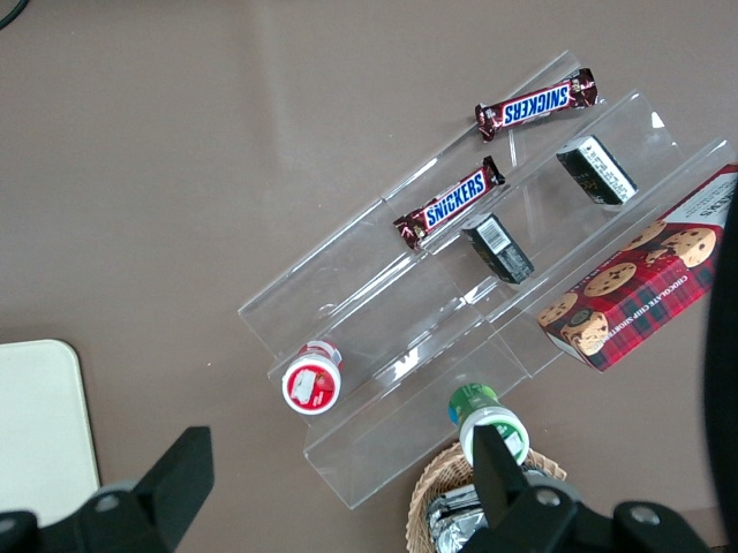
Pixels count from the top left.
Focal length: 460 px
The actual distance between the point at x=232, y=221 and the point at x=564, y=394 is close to forty-nine centimetres.
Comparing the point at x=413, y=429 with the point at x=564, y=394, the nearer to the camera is the point at x=413, y=429.
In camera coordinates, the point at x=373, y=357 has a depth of sixty centimetres.
